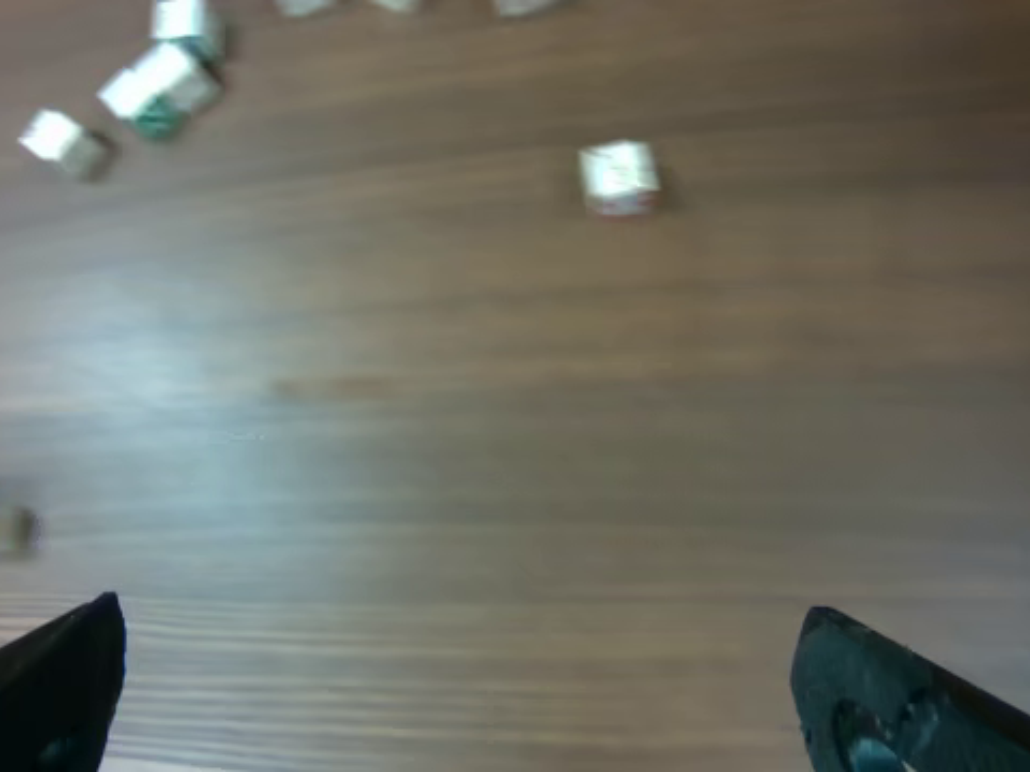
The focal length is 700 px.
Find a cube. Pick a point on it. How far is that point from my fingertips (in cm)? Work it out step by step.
Where the fingertips would meet: at (457, 640), depth ≈ 9.5 cm
Cube: at (616, 164), depth ≈ 39.8 cm
Forward = object depth − fingertip depth = 39.8 − 9.5 = 30.3 cm
Right of the fingertips ≈ 9.1 cm
Down from the fingertips ≈ -16.1 cm
Straight-line distance = √(forward² + right² + down²) = √(30.3² + 9.1² + (-16.1)²) = 35.5 cm
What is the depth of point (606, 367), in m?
0.405
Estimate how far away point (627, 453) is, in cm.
39.4
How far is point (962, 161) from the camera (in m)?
0.392
